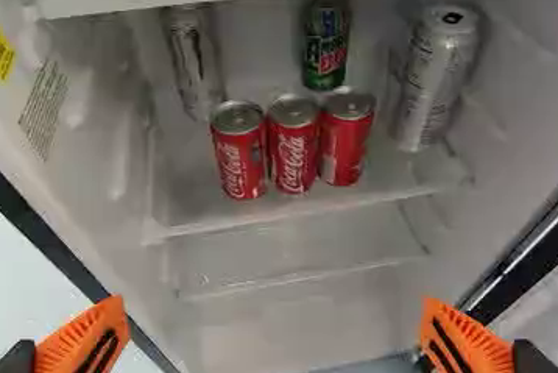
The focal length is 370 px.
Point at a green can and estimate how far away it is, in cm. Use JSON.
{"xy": [326, 39], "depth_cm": 49.3}
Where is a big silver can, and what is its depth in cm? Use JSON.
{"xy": [438, 74], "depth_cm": 39.0}
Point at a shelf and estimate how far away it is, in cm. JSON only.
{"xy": [228, 216], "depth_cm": 43.0}
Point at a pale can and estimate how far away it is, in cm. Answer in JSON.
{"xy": [194, 61], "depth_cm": 45.5}
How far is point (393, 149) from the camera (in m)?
0.51
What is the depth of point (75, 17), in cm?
31.3
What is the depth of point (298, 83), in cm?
59.3
